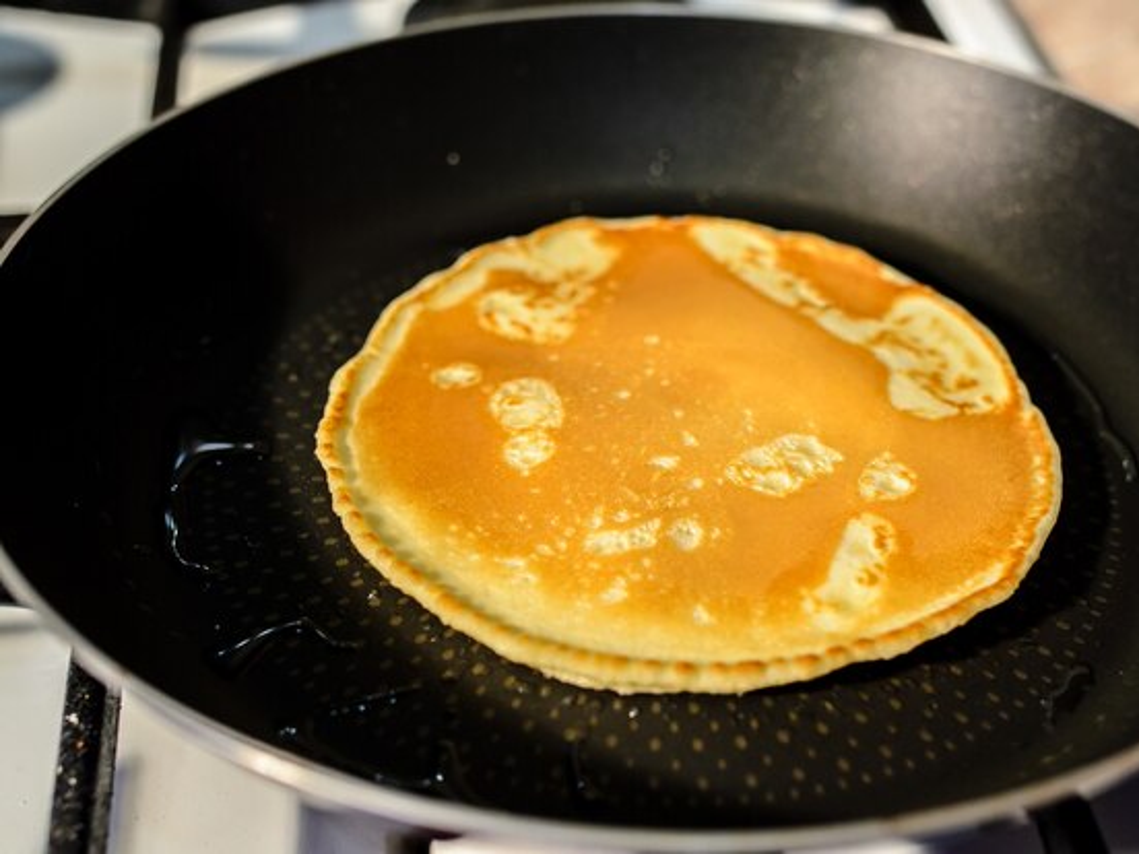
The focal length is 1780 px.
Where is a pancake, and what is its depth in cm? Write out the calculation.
Location: (690, 452)
Endpoints: (318, 428), (1055, 477)
Span in pixels = √((1055 − 318)² + (477 − 428)²) = 739 px
Real span ≈ 15.5 cm
Distance = focal length × real span / span in pixels = 1780 × 15.5 / 739 = 37.3 cm
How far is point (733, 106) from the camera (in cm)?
45.5
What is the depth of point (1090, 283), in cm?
42.1
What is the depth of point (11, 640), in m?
0.344
